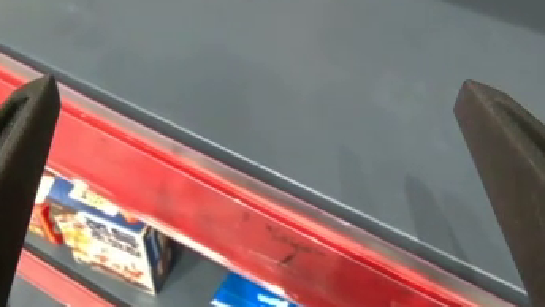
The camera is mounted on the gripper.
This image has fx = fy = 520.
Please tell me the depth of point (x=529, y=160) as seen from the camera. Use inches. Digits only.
3.9
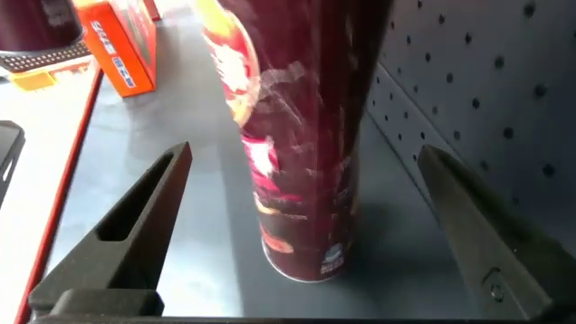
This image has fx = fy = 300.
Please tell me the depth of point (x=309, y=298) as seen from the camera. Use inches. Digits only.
7.7
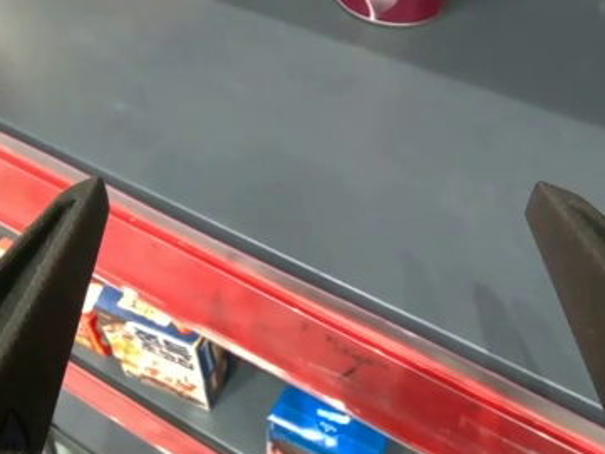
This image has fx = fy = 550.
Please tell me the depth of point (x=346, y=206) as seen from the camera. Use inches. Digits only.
9.7
